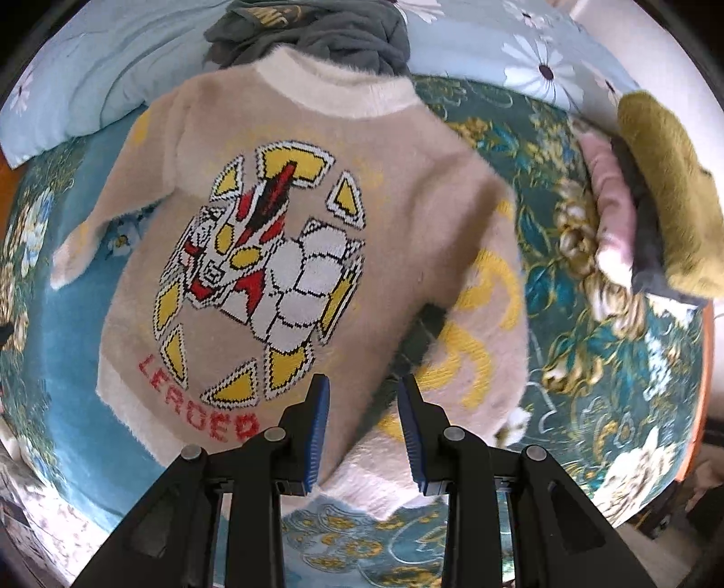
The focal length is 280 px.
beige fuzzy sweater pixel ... 281,235
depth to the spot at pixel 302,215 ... 234 millimetres
